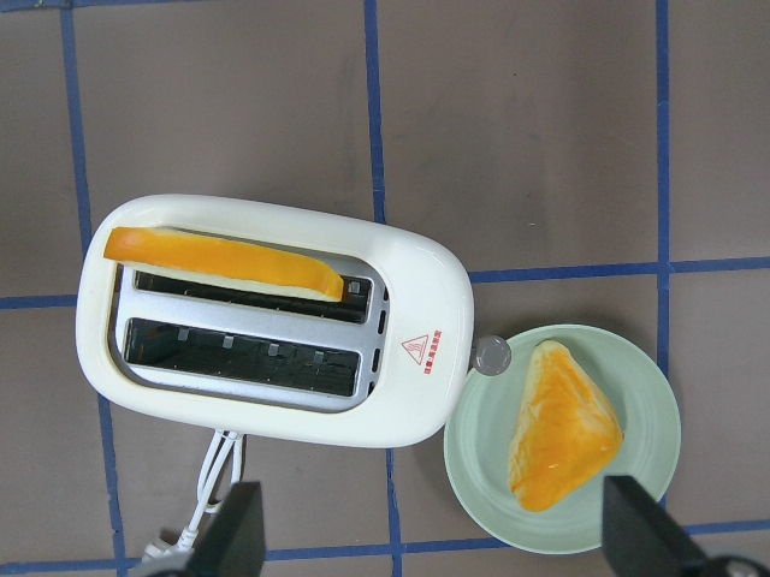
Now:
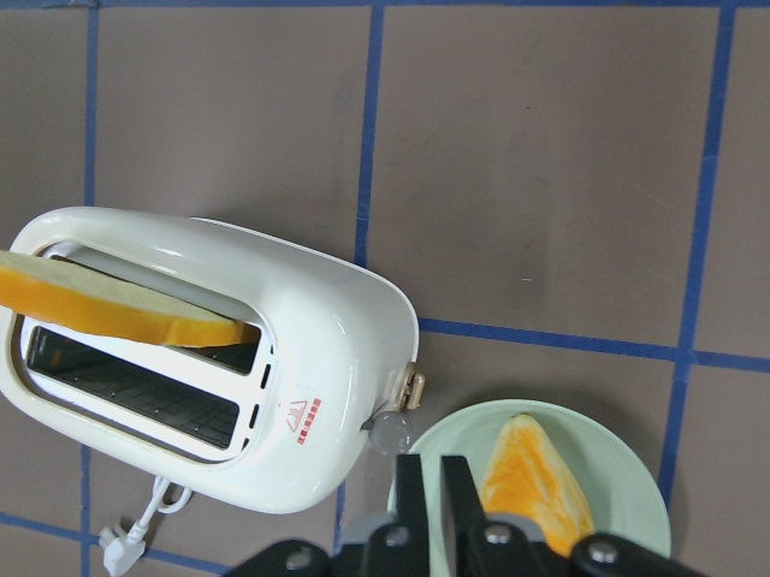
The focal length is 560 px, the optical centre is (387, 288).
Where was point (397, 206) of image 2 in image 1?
[409, 174]
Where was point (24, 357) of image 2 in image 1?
[121, 352]
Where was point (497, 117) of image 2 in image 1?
[488, 85]
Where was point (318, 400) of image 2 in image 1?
[438, 332]
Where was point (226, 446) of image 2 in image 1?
[350, 394]
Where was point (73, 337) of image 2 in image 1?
[175, 321]
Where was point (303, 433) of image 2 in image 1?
[429, 364]
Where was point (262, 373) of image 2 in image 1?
[378, 319]
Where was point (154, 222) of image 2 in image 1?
[239, 200]
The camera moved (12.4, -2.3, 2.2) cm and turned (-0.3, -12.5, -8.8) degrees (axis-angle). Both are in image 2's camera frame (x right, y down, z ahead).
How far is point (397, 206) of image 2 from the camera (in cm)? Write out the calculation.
Match in image 1: (409, 174)
Lens distortion: small
Without the rotation = (409, 174) rotated by (0.3, 12.5, 8.8) degrees = (552, 181)
Disparity in x = 552 - 397 = 155 px
Pixels from centre = 552 - 387 = 165 px
Depth = (focal length · move right - pixels from centre · move ahead) / disparity = (560 · 12.4 - 165 · 2.2) / 155 = (6944 - 363) / 155 = 6581 / 155 = 42.5 cm
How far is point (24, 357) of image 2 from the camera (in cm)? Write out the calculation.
Match in image 1: (121, 352)
Lens distortion: small
Without the rotation = (121, 352) rotated by (0.3, 12.5, 8.8) degrees = (253, 315)
Disparity in x = 253 - 24 = 229 px
Pixels from centre = 253 - 387 = -134 px
Depth = (focal length · move right - pixels from centre · move ahead) / disparity = (560 · 12.4 - (-134) · 2.2) / 229 = (6944 - (-294.8)) / 229 = 7238.8 / 229 = 31.6 cm
